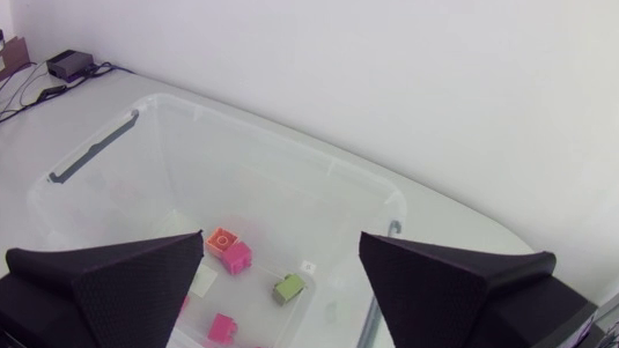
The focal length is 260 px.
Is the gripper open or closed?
The gripper is open.
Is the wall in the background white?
Yes, the wall in the background is white.
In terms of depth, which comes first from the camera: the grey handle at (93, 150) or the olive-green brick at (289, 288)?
The grey handle.
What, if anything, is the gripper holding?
Nothing.
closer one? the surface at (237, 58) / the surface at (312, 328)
The surface at (312, 328).
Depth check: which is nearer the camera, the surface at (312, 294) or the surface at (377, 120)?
The surface at (312, 294).
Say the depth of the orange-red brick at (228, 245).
About 12.4 inches.
